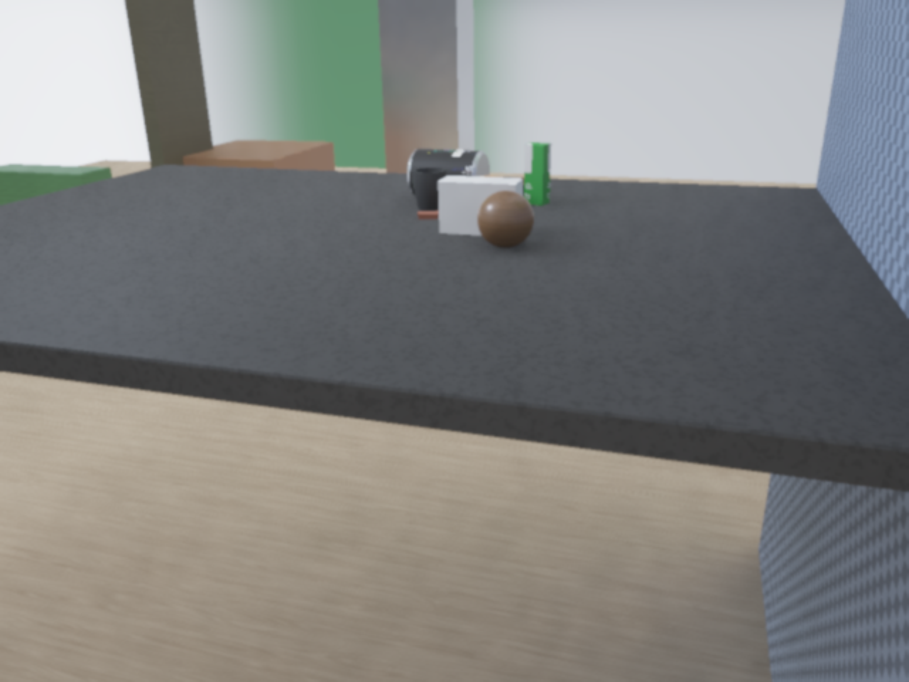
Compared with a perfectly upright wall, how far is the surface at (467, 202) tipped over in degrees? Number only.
0
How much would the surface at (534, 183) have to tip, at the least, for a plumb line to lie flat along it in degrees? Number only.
0
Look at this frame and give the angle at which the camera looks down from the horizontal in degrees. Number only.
22
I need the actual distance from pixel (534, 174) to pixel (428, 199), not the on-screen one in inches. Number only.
6.3
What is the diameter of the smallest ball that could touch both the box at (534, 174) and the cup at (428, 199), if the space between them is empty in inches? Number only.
4.5
